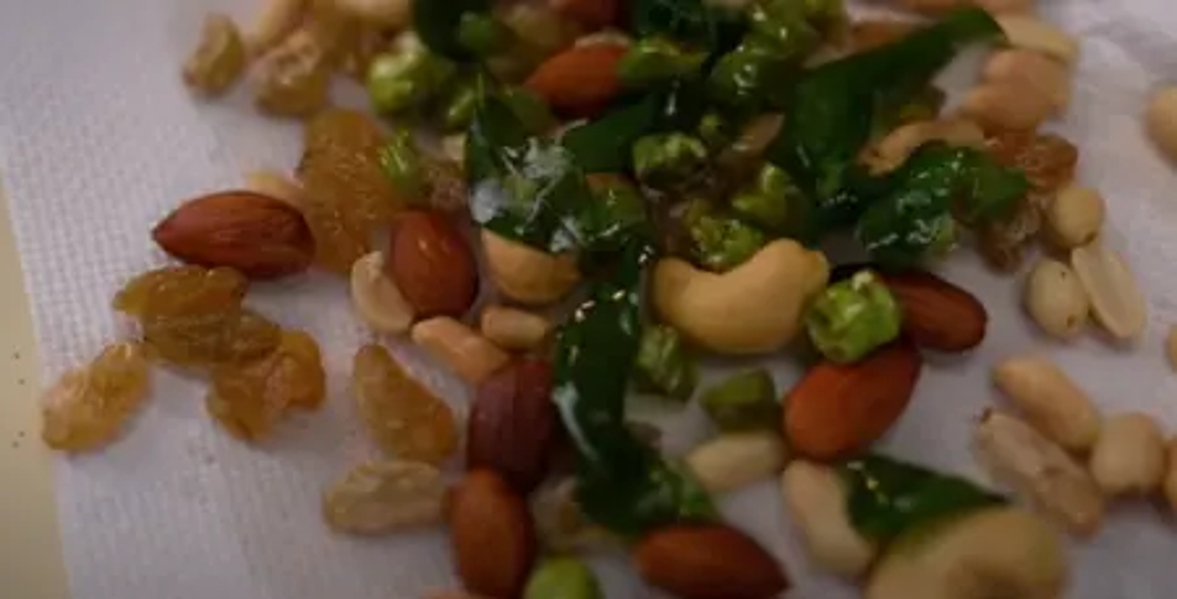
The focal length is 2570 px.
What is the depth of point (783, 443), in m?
0.356
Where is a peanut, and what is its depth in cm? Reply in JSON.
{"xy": [825, 519], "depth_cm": 34.6}
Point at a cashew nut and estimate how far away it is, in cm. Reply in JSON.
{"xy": [744, 296], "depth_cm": 36.0}
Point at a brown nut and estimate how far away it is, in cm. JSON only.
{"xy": [239, 234], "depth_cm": 37.1}
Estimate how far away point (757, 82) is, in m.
0.386
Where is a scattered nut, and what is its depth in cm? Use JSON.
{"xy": [1039, 472], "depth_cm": 35.4}
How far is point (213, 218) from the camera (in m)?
0.373
